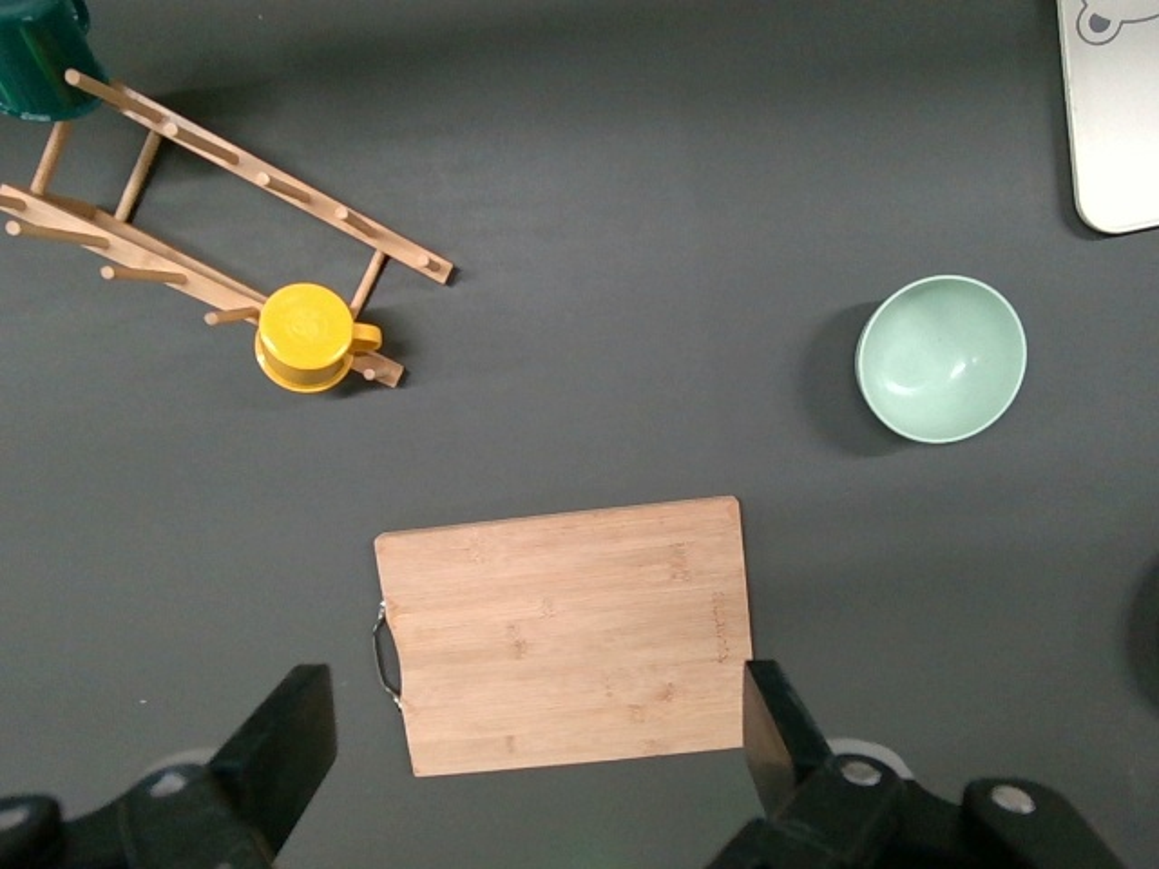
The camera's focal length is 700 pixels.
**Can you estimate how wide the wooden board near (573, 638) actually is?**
It measures about 32.6 centimeters.

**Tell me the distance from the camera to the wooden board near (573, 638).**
64.7 centimeters.

